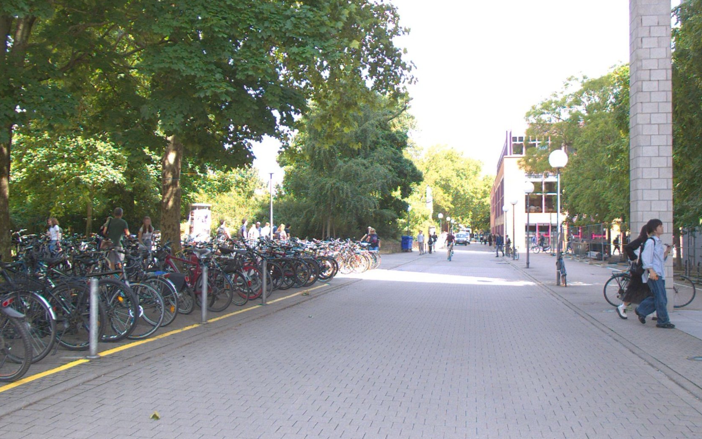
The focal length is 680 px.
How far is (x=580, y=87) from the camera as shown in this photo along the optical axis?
50.3m

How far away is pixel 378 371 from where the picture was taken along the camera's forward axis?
23.8ft

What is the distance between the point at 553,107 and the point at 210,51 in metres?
46.2

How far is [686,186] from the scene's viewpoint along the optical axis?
57.7 ft

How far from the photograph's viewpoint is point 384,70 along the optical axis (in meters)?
16.9

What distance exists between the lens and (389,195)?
190ft

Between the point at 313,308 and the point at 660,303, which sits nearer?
the point at 660,303

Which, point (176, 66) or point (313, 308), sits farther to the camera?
point (313, 308)

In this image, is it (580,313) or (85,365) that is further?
(580,313)

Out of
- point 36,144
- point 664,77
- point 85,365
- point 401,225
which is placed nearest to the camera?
point 85,365

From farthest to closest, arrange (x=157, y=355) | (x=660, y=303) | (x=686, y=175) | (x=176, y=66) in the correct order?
1. (x=686, y=175)
2. (x=660, y=303)
3. (x=176, y=66)
4. (x=157, y=355)

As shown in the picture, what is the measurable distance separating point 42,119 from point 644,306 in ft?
35.6

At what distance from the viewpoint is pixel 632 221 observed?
13578 millimetres

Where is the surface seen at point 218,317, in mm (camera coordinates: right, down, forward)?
(-2149, 1510, 11073)

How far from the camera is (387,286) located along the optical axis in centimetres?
1880

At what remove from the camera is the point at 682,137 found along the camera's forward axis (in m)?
17.0

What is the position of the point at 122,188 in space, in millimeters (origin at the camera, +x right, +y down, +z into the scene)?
(-11010, -1423, 32980)

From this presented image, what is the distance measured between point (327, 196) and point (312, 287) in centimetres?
2580

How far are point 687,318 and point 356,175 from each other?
3164 cm

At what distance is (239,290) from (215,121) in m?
3.01

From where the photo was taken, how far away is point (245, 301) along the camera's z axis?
1362cm

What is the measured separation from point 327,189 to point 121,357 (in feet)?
117

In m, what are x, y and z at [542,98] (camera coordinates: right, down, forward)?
(14.69, -8.82, 51.98)
